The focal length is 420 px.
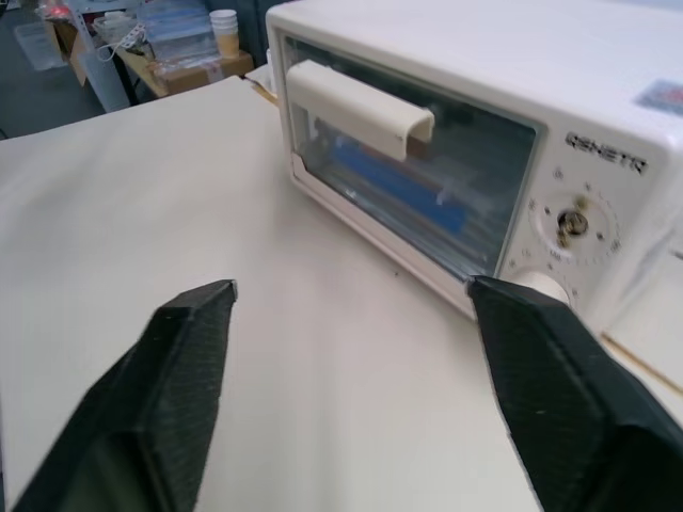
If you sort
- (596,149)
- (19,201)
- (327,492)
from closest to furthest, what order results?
(596,149) → (327,492) → (19,201)

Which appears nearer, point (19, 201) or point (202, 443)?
point (202, 443)

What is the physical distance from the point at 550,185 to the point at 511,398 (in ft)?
0.57

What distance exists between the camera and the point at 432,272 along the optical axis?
0.33 m

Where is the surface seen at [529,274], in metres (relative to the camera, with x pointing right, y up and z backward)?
(0.117, -0.012, -0.252)

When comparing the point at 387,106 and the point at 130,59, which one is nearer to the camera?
the point at 387,106

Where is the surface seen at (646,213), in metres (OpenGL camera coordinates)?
(0.141, 0.018, -0.188)

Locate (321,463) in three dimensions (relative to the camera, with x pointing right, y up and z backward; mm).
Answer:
(-8, -132, -265)

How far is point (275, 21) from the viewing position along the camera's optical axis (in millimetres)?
331

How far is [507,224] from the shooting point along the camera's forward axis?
0.26m

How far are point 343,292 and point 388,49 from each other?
192 mm

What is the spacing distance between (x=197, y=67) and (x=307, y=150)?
2.521 ft

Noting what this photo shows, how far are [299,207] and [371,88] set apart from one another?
19.8 centimetres

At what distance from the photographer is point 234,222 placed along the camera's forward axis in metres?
0.44

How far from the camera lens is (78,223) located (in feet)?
1.47

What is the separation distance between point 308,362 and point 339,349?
2.6cm

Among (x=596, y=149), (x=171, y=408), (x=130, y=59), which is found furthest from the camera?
(x=130, y=59)

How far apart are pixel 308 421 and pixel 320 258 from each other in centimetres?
15.5

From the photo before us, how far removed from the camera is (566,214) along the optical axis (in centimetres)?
21.9

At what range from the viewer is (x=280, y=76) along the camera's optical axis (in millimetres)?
360

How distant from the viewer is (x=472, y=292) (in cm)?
10.2

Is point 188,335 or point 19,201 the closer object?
point 188,335

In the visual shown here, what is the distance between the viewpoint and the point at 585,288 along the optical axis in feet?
0.75
